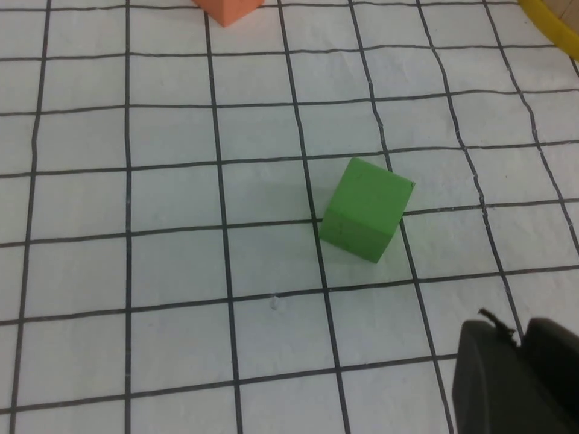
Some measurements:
Compute the depth of the green cube at <367, 207> in camera coordinates. Report lengths in meters. Tell me briefly. Looks like 0.260 m.
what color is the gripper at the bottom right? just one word black
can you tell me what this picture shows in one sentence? a green cube sits on a white surface with a grid of dark lines, with part of an orange block at the top edge, part of a curved yellow object in the top right corner and a dark gripper at the bottom right.
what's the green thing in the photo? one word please cube
